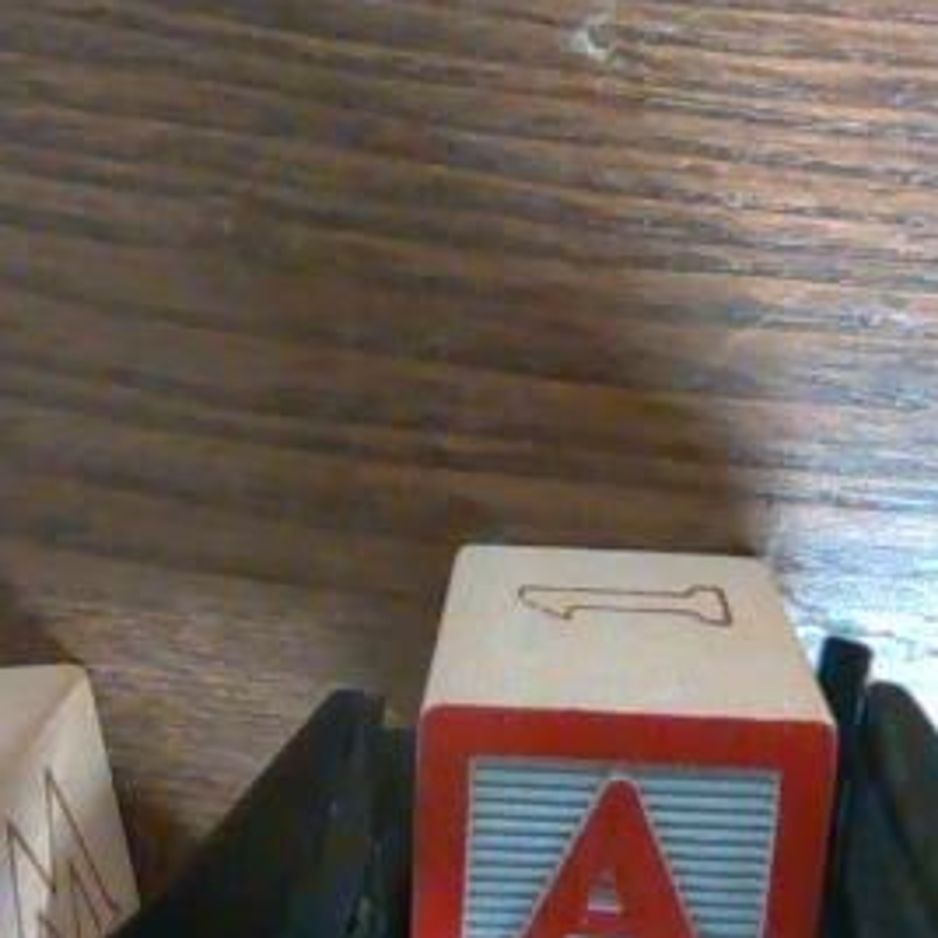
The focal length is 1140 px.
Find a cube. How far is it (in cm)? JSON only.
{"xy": [624, 719], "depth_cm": 7.9}
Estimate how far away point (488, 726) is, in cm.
7.9
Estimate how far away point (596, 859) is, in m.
0.08
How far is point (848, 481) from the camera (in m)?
0.11
